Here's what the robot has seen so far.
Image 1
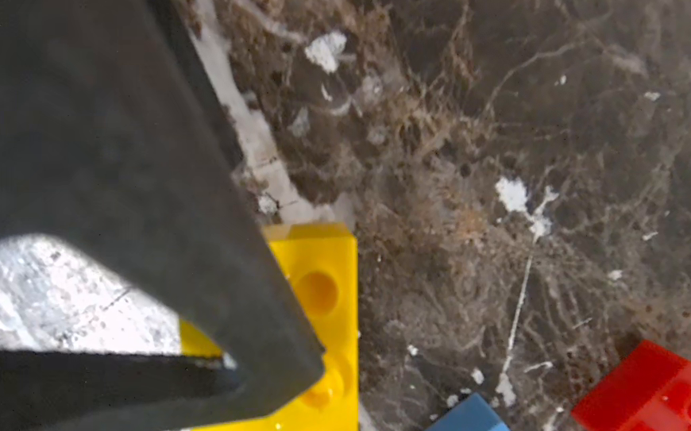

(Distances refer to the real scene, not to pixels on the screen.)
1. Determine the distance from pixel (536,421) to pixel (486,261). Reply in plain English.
Straight line: 5.4 cm.
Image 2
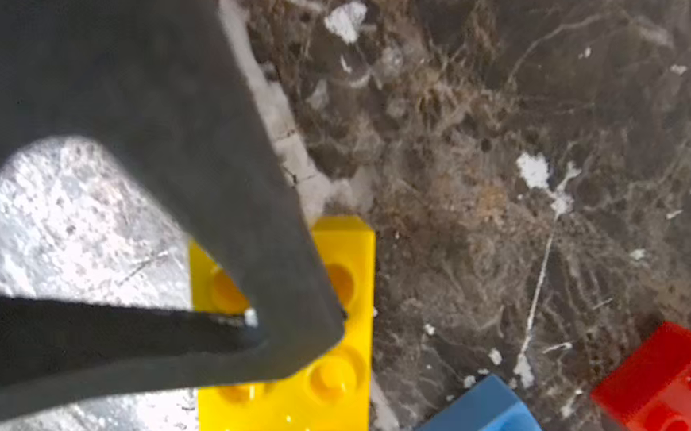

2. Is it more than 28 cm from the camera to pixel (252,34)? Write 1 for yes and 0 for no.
0
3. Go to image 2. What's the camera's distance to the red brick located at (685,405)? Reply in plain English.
15.3 cm.
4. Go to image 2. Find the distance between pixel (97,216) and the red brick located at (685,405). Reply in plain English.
I'd say 17.0 cm.
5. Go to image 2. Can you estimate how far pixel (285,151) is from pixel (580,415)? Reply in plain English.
Estimated: 12.0 cm.
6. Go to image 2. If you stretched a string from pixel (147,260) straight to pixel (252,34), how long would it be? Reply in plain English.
Straight line: 6.2 cm.
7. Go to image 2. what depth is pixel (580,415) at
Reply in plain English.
Depth: 17.1 cm.
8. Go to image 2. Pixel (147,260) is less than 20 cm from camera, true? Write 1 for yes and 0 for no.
1
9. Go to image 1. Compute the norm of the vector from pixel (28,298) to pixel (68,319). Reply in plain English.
I get 1.2 cm.
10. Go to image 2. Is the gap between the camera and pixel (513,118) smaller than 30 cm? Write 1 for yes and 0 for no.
1
